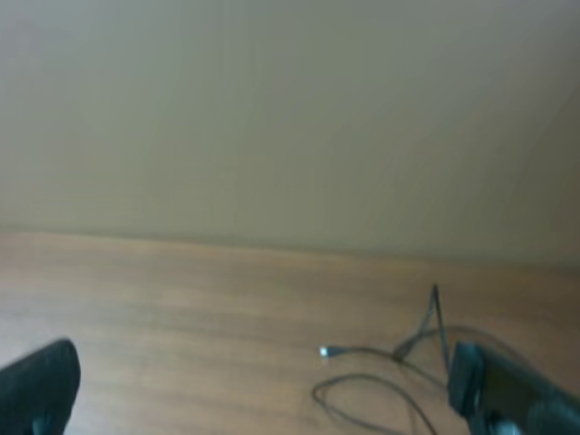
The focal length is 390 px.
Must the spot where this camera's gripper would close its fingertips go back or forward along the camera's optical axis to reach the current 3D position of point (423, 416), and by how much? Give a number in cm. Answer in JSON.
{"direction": "forward", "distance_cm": 31.8}

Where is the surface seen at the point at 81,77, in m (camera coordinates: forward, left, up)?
(0.624, 0.344, 0.230)

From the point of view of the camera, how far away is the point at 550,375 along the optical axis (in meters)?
0.462

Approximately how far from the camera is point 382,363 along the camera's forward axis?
477mm

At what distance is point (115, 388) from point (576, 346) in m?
0.563

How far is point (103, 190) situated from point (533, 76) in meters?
0.719

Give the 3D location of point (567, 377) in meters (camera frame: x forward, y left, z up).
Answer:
(0.459, -0.315, -0.182)

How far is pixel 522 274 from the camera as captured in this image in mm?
637

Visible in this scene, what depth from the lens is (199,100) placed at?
61.8 centimetres

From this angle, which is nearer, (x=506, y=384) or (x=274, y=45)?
(x=506, y=384)

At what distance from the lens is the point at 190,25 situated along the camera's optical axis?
22.33 inches

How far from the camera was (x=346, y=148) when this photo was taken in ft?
2.046

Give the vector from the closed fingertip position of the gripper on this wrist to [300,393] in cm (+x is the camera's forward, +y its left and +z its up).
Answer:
(34.4, -1.6, -16.2)

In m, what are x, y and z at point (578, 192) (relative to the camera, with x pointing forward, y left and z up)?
(0.607, -0.433, 0.037)

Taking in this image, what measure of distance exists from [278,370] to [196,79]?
1.449 feet

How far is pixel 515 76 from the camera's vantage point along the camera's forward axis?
0.548 meters

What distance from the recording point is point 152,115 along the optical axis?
641mm

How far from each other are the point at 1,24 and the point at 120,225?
15.02 inches

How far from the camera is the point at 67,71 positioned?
0.623m

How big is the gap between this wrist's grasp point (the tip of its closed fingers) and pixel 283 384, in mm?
387

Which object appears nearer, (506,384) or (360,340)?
(506,384)

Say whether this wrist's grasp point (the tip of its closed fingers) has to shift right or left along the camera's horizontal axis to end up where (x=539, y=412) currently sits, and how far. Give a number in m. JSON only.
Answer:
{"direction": "right", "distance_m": 0.048}

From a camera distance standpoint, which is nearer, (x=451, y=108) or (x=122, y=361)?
(x=122, y=361)

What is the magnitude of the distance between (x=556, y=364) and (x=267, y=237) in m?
0.452

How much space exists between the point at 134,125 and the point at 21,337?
364 millimetres

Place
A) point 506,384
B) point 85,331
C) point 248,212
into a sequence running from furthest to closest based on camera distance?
point 248,212 > point 85,331 > point 506,384

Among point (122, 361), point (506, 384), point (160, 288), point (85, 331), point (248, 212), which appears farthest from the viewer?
point (248, 212)
